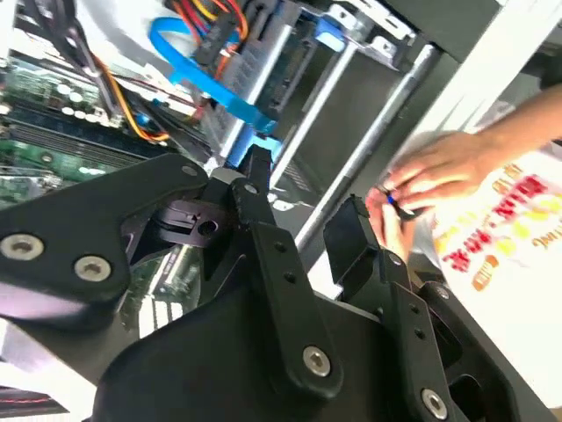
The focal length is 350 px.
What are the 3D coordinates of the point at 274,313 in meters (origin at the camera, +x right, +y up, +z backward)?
(-0.001, -0.020, -0.068)

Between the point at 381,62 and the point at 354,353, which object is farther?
the point at 381,62

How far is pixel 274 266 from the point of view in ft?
0.259

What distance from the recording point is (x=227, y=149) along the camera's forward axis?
0.226 m

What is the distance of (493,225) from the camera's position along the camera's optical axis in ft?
2.289

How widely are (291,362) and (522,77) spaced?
0.917 meters

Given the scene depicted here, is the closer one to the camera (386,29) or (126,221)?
(126,221)

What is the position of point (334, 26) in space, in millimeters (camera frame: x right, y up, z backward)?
(31, 103, -195)

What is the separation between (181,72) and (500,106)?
2.733ft

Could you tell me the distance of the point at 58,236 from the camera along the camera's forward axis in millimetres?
65

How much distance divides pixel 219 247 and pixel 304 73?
0.451 feet

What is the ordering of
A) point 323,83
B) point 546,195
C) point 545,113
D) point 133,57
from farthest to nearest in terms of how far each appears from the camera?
1. point 546,195
2. point 545,113
3. point 133,57
4. point 323,83

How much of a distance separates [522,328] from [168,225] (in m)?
0.731

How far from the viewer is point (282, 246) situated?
0.087 metres

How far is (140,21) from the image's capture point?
0.957ft

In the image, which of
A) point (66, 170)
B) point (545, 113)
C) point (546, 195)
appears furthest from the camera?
point (546, 195)

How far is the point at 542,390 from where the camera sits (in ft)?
1.984

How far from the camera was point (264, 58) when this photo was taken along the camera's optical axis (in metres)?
0.206

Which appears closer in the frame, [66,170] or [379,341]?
[379,341]

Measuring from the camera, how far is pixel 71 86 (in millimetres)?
285

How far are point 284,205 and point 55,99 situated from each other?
0.209 meters

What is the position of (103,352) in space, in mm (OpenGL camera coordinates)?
(-31, -26, -61)

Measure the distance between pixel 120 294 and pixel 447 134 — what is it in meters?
0.525
